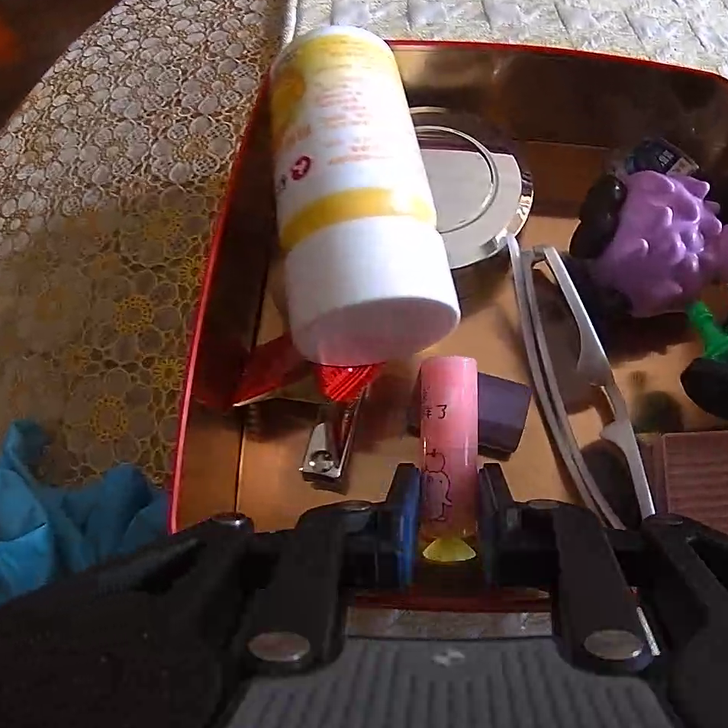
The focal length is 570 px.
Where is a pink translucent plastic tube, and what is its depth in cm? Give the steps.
Position in the image: (448, 436)
Opposite edges: (448, 356), (448, 563)
Apparent size = 563 − 356 = 207 px
Real size ≈ 5.7 cm
Depth = focal length × real size / apparent size = 570 × 5.7 / 207 = 15.7 cm
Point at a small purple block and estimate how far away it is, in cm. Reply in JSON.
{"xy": [504, 413], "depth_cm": 17.7}
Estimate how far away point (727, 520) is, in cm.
17.1
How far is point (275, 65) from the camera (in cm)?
17.0
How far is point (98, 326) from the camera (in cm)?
21.4
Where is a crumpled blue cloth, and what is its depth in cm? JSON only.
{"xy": [49, 513], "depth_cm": 15.2}
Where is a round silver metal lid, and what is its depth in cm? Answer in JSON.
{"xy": [477, 192], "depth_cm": 19.7}
